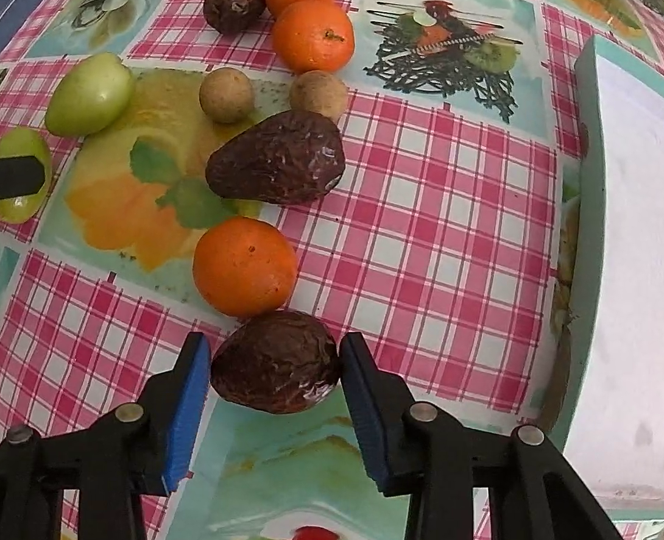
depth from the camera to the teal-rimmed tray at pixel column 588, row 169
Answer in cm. 13.8
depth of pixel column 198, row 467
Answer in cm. 12.4
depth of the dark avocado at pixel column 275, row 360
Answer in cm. 10.9
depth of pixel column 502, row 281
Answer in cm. 14.3
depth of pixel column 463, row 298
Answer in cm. 14.1
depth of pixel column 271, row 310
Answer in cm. 12.4
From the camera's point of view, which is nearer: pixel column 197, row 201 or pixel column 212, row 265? pixel column 212, row 265
